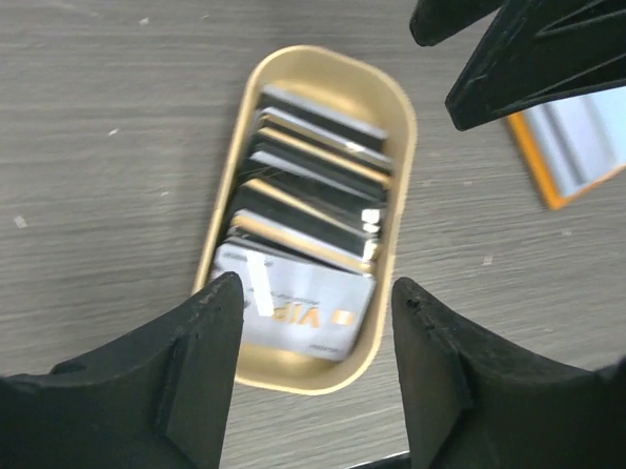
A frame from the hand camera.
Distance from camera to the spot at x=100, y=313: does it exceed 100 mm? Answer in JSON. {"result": true}
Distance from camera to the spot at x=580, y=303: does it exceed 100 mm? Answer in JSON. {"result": true}
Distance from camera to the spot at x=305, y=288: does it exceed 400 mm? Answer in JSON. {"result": false}
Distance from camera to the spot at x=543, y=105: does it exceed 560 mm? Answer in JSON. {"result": false}
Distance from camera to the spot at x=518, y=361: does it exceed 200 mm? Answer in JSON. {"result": false}
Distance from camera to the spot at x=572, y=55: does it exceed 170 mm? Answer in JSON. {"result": false}
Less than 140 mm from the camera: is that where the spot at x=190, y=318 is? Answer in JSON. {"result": true}
